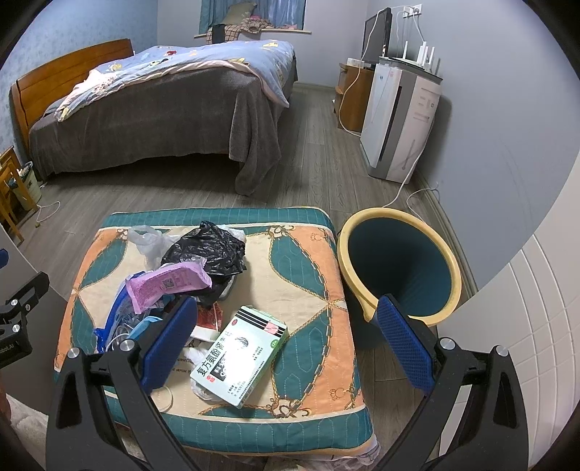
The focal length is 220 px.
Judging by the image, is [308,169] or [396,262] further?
[308,169]

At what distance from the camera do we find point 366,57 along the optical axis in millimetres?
1027

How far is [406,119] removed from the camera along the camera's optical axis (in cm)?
77.8

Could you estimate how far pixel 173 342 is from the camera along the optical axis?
0.075 meters

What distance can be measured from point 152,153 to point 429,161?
51.22 inches

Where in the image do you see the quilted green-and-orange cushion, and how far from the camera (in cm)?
(304, 268), 36.0 cm

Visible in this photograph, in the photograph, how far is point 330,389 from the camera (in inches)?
9.09

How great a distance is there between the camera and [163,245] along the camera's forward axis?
303 millimetres

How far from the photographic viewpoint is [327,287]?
335 mm

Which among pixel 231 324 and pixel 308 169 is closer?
pixel 231 324

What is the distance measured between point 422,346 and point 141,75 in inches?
43.14

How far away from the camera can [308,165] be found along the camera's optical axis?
1045 millimetres

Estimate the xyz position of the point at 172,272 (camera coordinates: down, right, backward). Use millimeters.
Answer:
(43, -140, -245)

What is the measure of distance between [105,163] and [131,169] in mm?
164

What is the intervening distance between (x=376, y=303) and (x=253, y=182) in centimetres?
70.2

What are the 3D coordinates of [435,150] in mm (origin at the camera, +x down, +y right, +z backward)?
(-409, 704, -826)

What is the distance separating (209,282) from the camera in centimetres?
26.2

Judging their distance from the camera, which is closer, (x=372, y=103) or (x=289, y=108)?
(x=372, y=103)
